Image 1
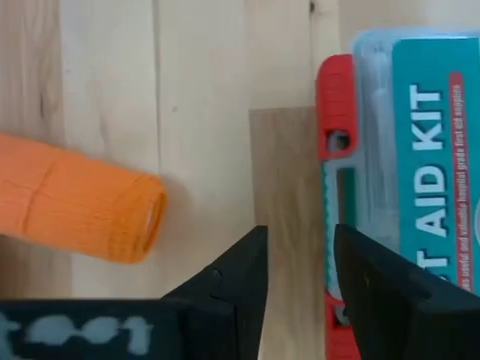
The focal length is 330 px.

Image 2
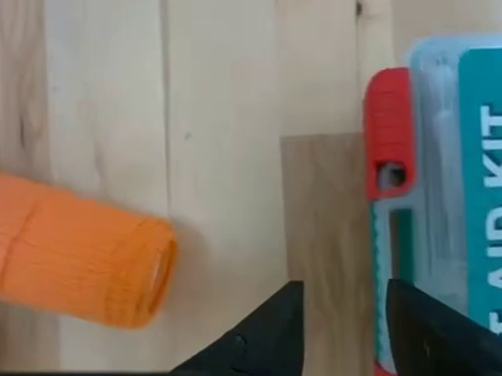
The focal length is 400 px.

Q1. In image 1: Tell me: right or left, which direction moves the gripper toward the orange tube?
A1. Left

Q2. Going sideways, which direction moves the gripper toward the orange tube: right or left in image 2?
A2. Left

